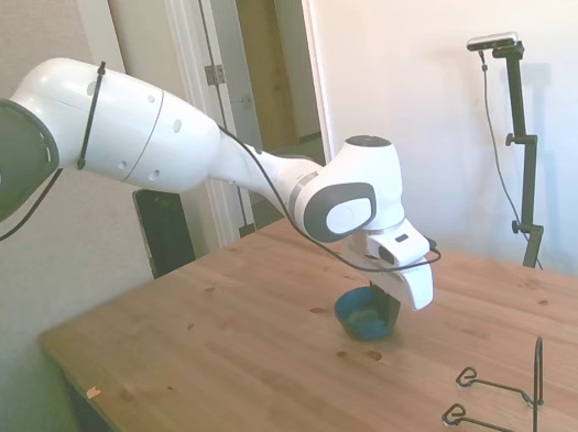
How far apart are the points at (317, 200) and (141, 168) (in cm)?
21.7
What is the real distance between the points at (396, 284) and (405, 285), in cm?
2.4
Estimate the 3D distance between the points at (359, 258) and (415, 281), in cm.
14.0
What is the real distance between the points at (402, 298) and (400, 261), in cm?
8.3
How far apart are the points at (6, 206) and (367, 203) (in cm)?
39.0
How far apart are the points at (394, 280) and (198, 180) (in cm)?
33.6
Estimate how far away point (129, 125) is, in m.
0.42
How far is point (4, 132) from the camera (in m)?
0.33
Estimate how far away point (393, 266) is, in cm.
63.7
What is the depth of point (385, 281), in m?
0.69
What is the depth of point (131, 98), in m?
0.42
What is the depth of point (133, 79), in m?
0.45
